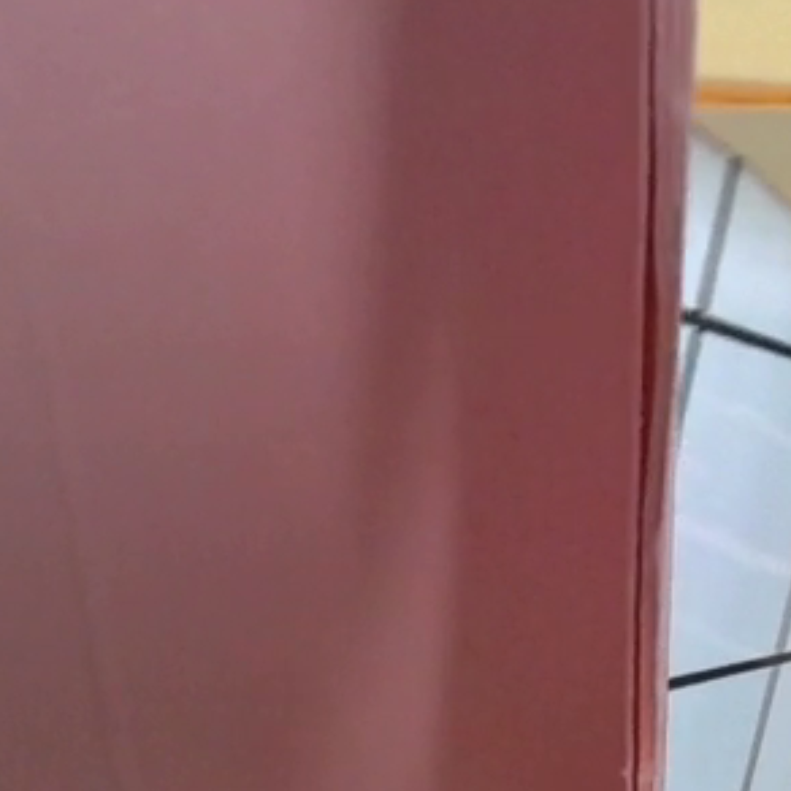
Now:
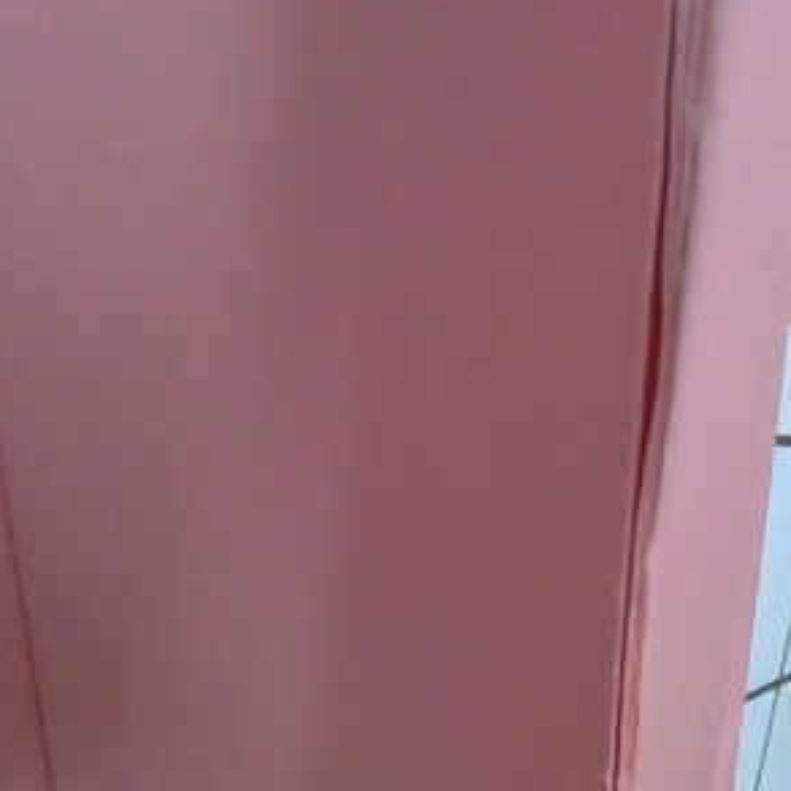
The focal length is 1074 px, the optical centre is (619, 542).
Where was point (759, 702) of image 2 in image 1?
out of view
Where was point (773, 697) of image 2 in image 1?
out of view
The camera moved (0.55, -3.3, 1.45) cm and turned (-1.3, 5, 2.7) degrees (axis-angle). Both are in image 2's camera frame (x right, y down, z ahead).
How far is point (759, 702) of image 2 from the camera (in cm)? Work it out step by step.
In image 1: out of view, so can't triangulate
Depth ~ 42.8 cm
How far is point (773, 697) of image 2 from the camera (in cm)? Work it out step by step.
In image 1: out of view, so can't triangulate
Depth ~ 44.5 cm
